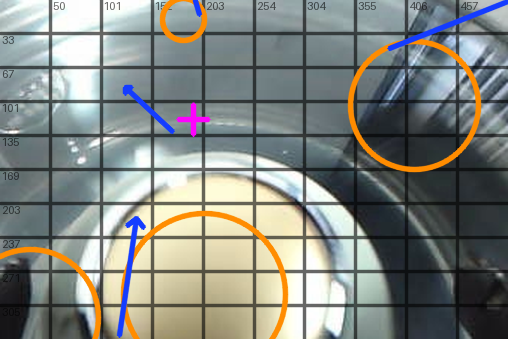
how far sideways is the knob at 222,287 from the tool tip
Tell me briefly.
Best guess: 0.4 centimetres left.
